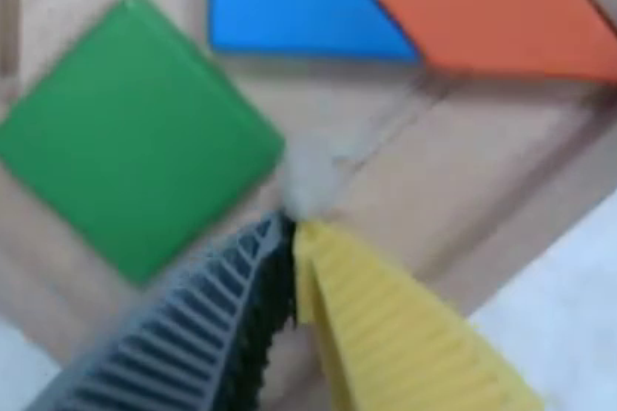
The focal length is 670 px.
Input: Which way should the green square be pushed to move it toward the middle of the photo, left or right?
Output: Right
Input: If this photo were flipped top-to-bottom, on which side would the green square appear, right or left?
Output: Left
